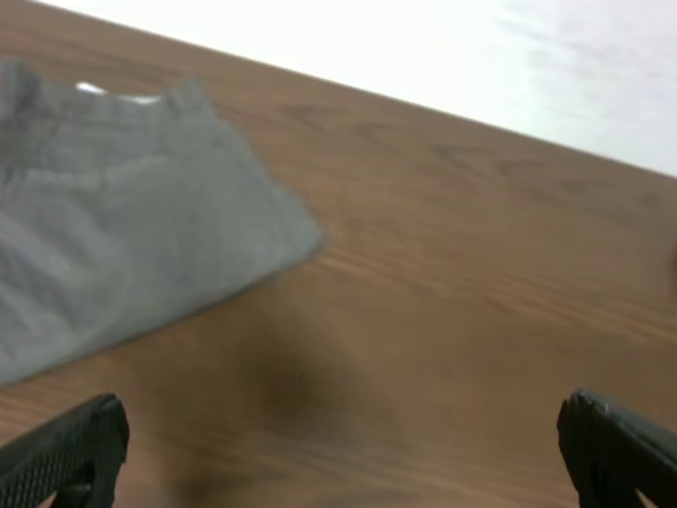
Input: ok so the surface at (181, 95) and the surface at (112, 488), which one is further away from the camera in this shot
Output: surface at (181, 95)
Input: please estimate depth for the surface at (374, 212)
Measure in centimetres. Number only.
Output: 50.5
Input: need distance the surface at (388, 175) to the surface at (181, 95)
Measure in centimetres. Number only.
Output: 25.0
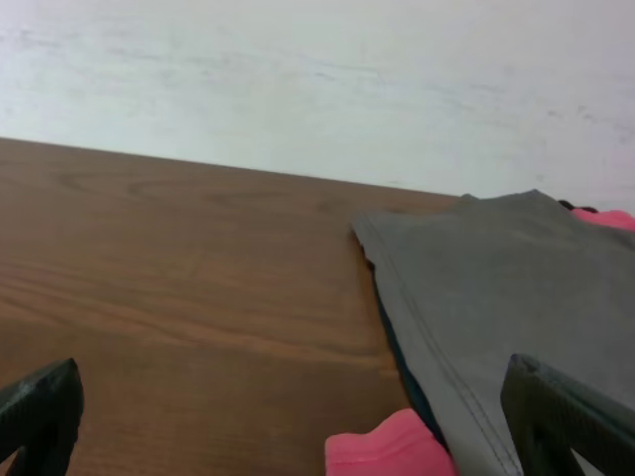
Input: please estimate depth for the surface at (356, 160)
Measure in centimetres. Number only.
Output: 57.2
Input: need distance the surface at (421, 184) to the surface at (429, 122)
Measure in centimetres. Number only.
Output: 8.3
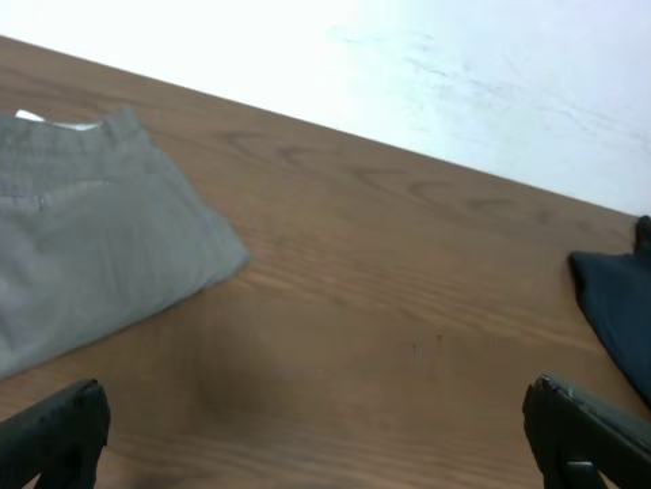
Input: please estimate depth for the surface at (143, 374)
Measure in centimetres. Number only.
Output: 36.6
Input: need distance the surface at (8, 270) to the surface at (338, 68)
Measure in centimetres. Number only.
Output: 48.4
